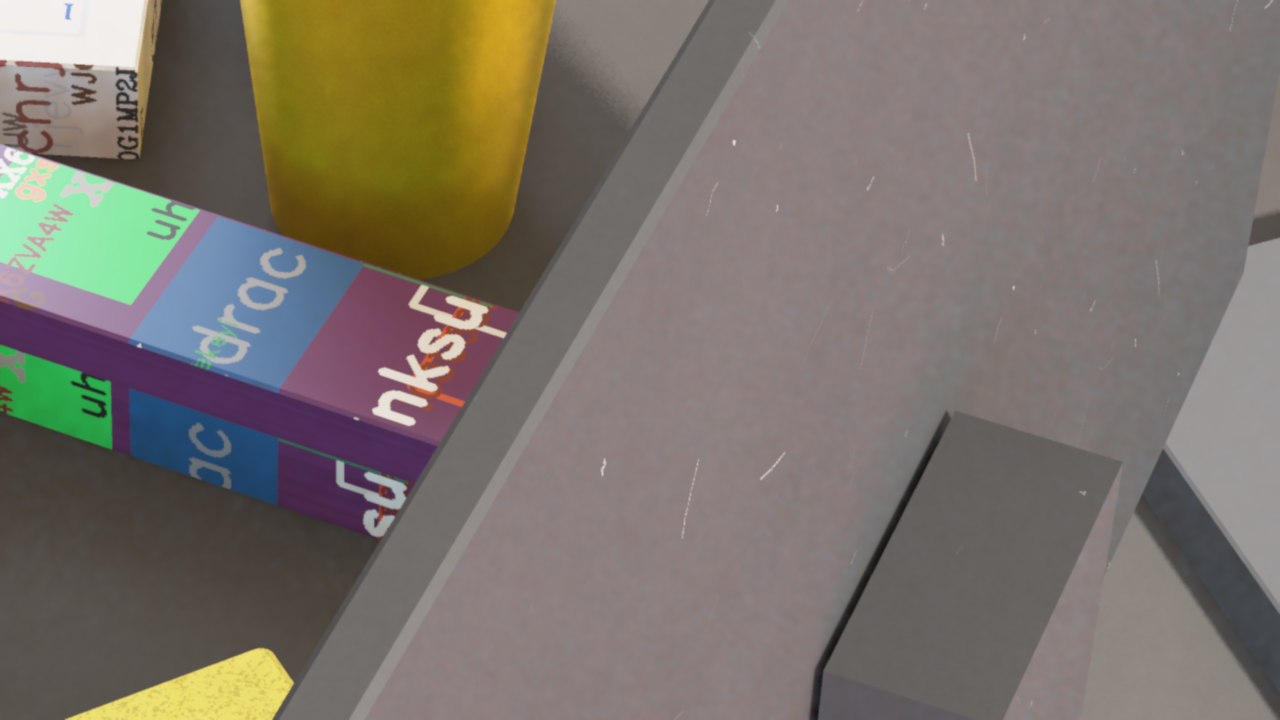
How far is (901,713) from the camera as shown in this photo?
0.70m

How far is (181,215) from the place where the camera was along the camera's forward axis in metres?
1.12

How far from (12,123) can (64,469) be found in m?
0.10

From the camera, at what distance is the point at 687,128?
55.5 centimetres

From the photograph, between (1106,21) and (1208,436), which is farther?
(1208,436)

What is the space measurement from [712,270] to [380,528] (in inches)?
20.91

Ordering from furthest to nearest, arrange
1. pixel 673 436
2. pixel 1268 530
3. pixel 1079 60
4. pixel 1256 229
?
pixel 1256 229 > pixel 1268 530 > pixel 1079 60 > pixel 673 436

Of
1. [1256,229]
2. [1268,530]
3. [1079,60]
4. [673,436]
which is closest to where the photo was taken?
[673,436]

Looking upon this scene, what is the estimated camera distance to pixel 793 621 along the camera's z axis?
0.68 meters

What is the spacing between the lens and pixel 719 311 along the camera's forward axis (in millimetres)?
585

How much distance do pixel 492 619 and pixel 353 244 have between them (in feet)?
2.07

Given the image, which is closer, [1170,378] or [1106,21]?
[1106,21]

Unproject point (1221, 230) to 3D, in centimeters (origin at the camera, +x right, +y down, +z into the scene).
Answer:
(10.7, -2.4, 96.0)

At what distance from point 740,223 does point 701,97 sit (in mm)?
27

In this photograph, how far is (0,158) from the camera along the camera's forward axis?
1.13 meters

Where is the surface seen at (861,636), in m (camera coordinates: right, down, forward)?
(0.030, 0.037, 0.707)

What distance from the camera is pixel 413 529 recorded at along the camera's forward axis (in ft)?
1.67

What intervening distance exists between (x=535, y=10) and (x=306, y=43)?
1.96 inches

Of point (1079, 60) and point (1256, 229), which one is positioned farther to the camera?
point (1256, 229)

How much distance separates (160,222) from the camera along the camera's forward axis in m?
1.12

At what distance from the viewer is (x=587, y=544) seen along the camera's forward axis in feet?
1.83

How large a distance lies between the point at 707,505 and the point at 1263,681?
0.50 metres

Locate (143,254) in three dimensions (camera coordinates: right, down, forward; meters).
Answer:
(-0.106, -0.023, 1.114)
